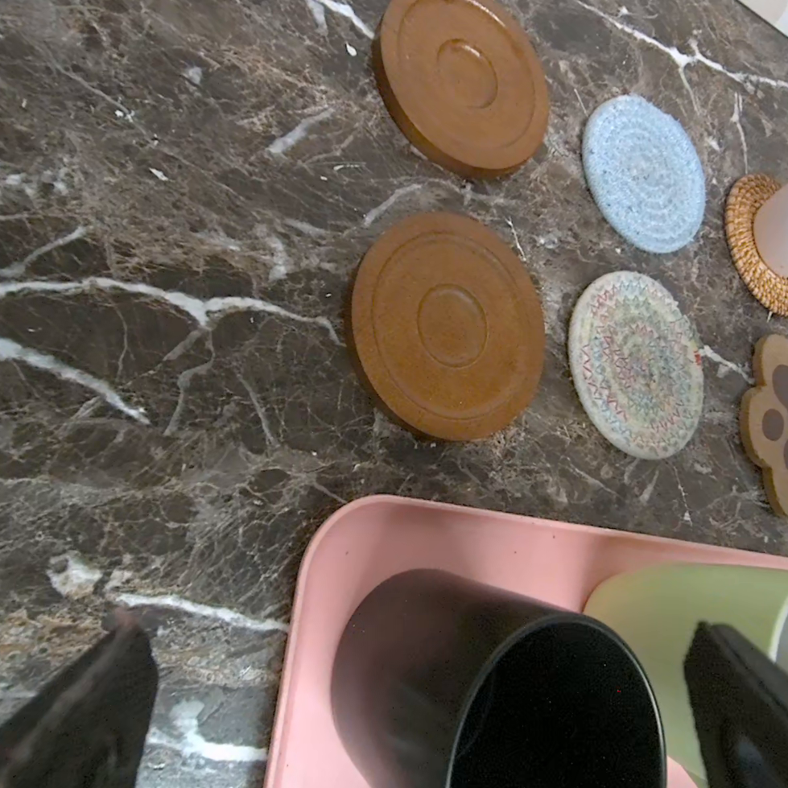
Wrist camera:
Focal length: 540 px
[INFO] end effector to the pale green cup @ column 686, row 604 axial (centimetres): 10.0
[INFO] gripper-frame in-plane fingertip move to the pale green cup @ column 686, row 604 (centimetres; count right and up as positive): 11.4, -11.0
